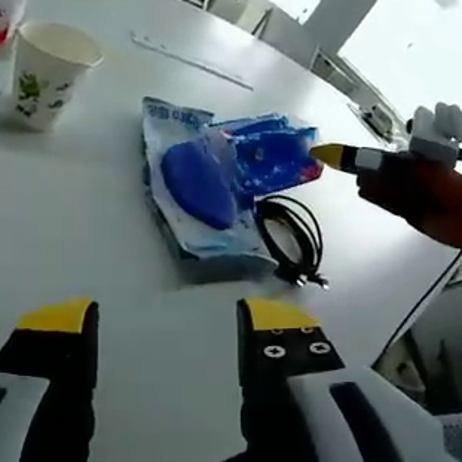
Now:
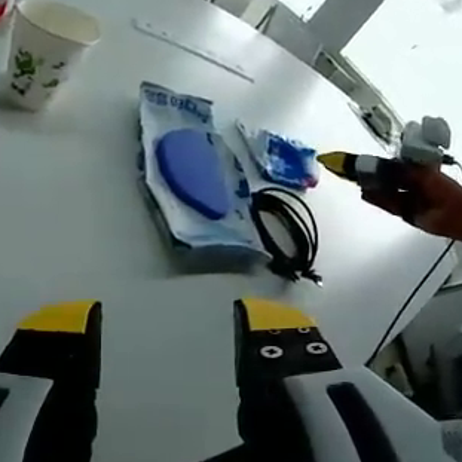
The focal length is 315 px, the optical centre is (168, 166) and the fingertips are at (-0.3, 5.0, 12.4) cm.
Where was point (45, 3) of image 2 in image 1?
[46, 25]
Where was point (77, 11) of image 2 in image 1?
[78, 31]
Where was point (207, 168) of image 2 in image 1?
[211, 180]
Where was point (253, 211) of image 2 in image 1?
[258, 220]
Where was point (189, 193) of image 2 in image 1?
[195, 206]
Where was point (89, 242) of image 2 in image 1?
[99, 258]
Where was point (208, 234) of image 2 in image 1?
[215, 245]
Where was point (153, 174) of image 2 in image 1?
[159, 188]
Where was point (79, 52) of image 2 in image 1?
[82, 74]
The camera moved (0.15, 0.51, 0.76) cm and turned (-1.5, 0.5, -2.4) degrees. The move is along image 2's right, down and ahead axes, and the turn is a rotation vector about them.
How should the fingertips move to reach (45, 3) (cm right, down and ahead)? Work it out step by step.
Same point in image 1: (46, 25)
Lens distortion: too large to triangulate
Depth: about 22.8 cm
Right of the camera: about -10.5 cm
Down from the camera: about -13.9 cm
Offset = (right, down, depth) - fingertips = (-10.5, -13.9, 22.8) - (-0.3, 5.0, 12.4) = (-10.2, -18.9, 10.4) cm
Between the fingers? no
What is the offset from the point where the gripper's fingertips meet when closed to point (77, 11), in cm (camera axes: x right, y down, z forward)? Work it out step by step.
Same point in image 1: (78, 31)
Lens distortion: too large to triangulate
Depth: about 24.1 cm
Right of the camera: about -7.8 cm
Down from the camera: about -13.4 cm
Offset = (right, down, depth) - fingertips = (-7.8, -13.4, 24.1) - (-0.3, 5.0, 12.4) = (-7.5, -18.4, 11.7) cm
Between the fingers? no
